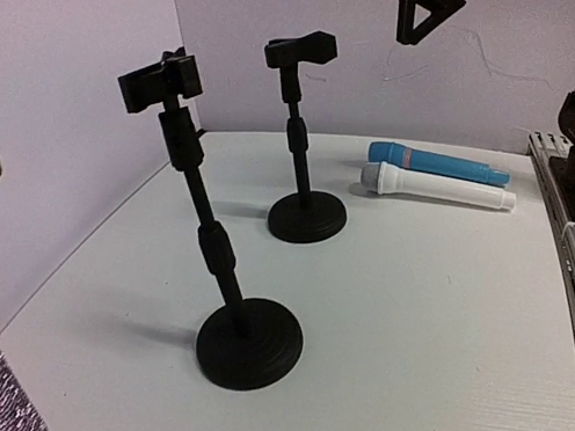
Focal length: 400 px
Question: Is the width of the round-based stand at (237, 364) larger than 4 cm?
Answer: yes

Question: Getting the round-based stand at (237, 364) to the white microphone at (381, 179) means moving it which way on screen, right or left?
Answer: right

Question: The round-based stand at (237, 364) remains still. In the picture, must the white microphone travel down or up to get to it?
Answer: down

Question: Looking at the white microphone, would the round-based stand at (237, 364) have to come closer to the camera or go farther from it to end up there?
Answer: farther

